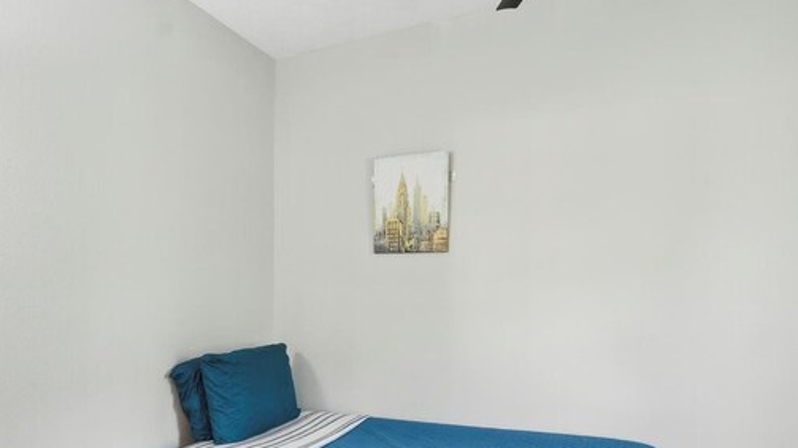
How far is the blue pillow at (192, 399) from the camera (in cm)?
229.7
